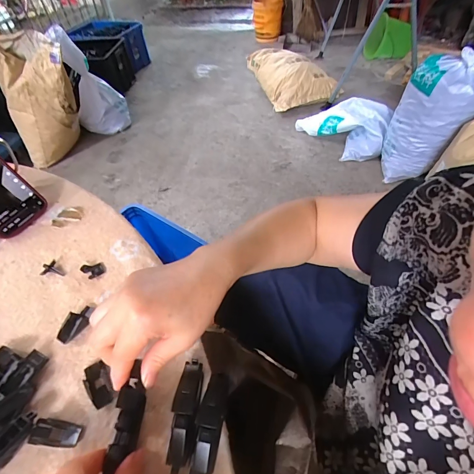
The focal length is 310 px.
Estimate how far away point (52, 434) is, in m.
0.250
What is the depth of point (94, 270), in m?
0.355
